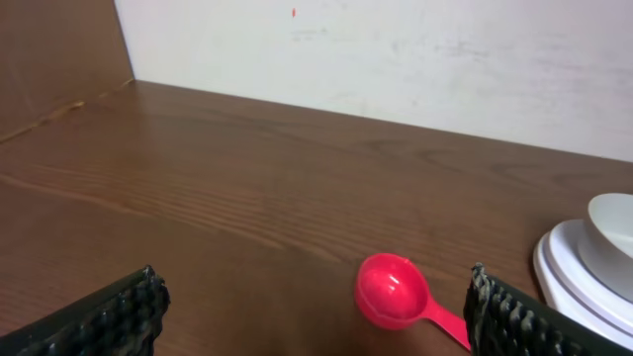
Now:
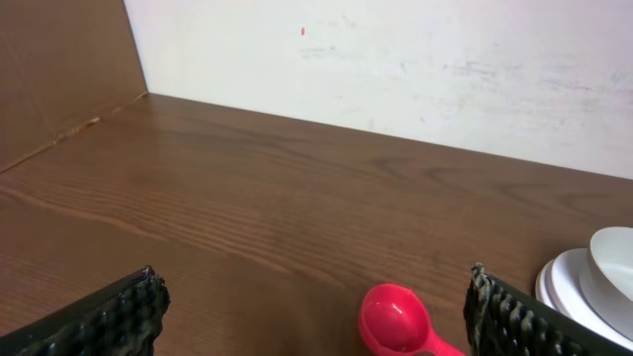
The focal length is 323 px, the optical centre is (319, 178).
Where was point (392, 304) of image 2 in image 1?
[389, 273]
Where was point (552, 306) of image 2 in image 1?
[551, 274]
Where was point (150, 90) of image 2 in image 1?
[137, 77]
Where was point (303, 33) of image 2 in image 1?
[293, 14]
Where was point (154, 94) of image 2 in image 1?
[142, 81]
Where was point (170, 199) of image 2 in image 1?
[158, 178]
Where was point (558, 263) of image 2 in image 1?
[555, 234]
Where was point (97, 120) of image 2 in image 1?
[82, 104]
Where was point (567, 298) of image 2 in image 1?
[566, 265]
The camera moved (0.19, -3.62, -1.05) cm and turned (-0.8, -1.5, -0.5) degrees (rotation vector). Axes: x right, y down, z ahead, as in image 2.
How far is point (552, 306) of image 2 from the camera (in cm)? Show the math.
Same point in image 1: (551, 274)
Lens distortion: small
With the camera's turn undone = (551, 274) rotated by (0.8, 1.5, 0.5) degrees = (562, 273)
Disparity in y = 273 - 306 = -33 px
Pixels from centre = 273 - 178 = 95 px
Depth = (focal length * move down - pixels from centre * move ahead) / disparity = (323 * (-3.62) - 95 * (-1.05)) / (-33) = (-1169.26 - (-99.75)) / (-33) = -1069.51 / (-33) = 32.4 cm
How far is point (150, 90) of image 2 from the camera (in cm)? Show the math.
Same point in image 1: (137, 77)
Lens distortion: small
With the camera's turn undone = (137, 77) rotated by (0.8, 1.5, 0.5) degrees = (148, 72)
Disparity in y = 72 - 90 = -18 px
Pixels from centre = 72 - 178 = -106 px
Depth = (focal length * move down - pixels from centre * move ahead) / disparity = (323 * (-3.62) - (-106) * (-1.05)) / (-18) = (-1169.26 - 111.3) / (-18) = -1280.56 / (-18) = 71.1 cm
